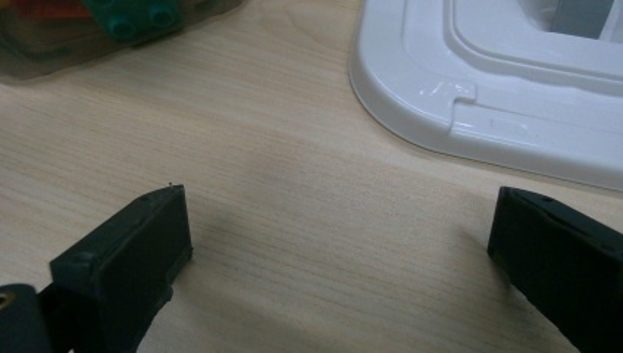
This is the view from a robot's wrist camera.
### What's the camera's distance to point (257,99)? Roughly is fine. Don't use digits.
twelve centimetres

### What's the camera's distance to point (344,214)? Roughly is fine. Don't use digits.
ten centimetres

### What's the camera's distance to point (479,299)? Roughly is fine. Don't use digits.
nine centimetres

